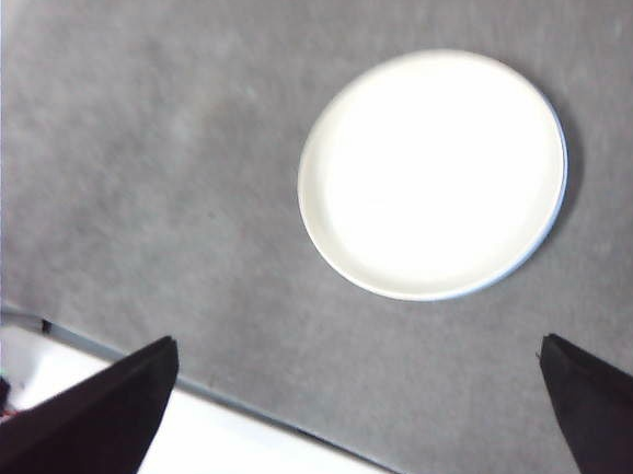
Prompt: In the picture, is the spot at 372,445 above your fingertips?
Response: no

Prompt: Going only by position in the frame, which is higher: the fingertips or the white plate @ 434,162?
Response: the white plate @ 434,162

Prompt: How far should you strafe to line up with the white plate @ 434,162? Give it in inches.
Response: right by 2.4 inches

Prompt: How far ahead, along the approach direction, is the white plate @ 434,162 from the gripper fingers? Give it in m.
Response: 0.291 meters

